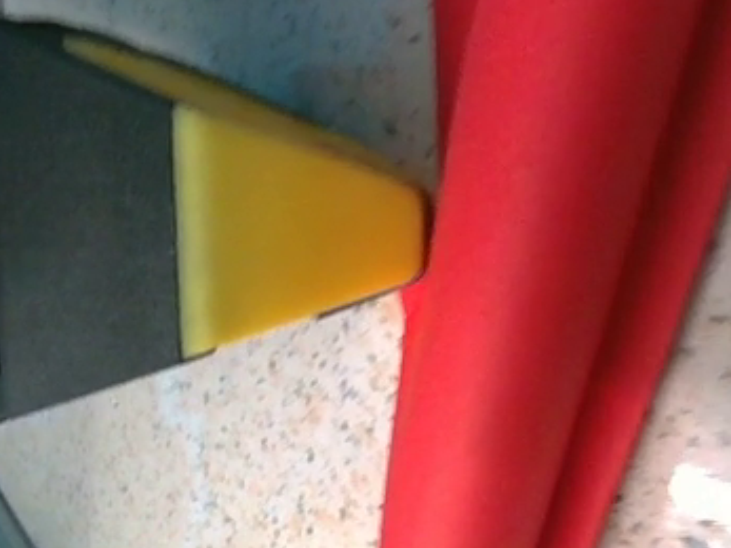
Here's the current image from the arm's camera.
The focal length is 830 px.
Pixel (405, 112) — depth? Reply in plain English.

The distance between the camera and pixel (405, 112) comes out to 15.7 cm.

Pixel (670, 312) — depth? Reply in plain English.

The distance between the camera and pixel (670, 312) comes out to 10.9 cm.

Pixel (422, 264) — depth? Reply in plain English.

The distance between the camera and pixel (422, 264) comes out to 13.2 cm.

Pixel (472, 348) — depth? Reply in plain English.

The distance between the camera and pixel (472, 348) comes out to 11.3 cm.

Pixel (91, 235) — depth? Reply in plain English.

The distance between the camera and pixel (91, 235) comes out to 12.4 cm.

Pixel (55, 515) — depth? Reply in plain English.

The distance between the camera and pixel (55, 515) comes out to 43.5 cm.

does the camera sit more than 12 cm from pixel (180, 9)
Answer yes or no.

yes

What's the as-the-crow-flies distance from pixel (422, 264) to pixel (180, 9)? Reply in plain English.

The distance separating pixel (422, 264) and pixel (180, 9) is roughly 13.3 cm.

